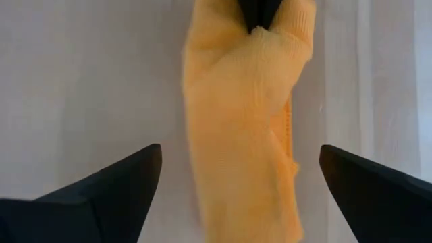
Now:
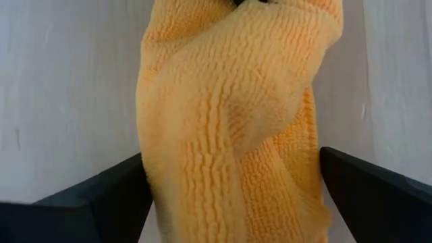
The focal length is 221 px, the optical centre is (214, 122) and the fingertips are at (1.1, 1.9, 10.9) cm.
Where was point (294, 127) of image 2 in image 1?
[280, 116]
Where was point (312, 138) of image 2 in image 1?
[288, 125]
